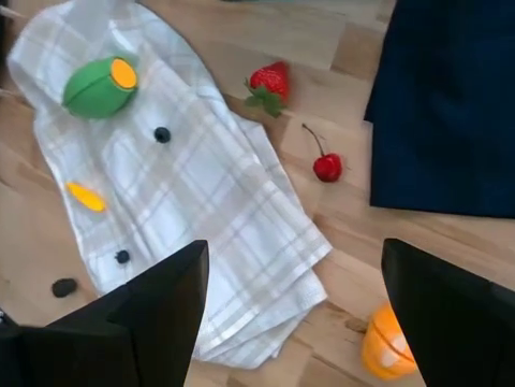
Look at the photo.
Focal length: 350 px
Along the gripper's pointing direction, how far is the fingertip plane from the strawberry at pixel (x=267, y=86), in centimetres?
18.8 centimetres.
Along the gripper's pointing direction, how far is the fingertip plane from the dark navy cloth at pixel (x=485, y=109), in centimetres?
13.7 centimetres.
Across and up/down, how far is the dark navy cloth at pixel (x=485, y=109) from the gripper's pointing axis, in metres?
Right by 0.133 metres, then up by 0.028 metres.
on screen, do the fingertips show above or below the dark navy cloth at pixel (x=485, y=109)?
Below.
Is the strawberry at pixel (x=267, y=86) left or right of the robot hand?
Left.
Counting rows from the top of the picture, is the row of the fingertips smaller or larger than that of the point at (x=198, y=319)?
Smaller.
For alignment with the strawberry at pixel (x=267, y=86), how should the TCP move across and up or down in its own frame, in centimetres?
Left by 1.0 centimetres, then up by 3.8 centimetres.
